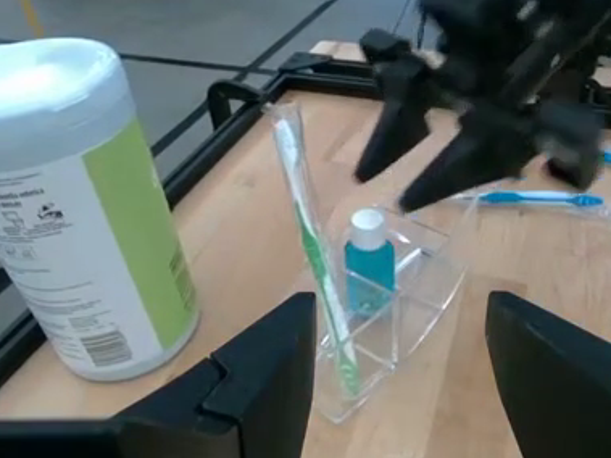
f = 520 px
the point at (142, 102) to the point at (197, 245) depth separation: 7 feet
lens-to-point at (215, 42) distance: 11 feet
the point at (2, 250) observed depth: 1 foot
farther item, the point at (155, 368) vs the point at (73, 4): the point at (73, 4)
distance camera to the point at (54, 21): 12 feet
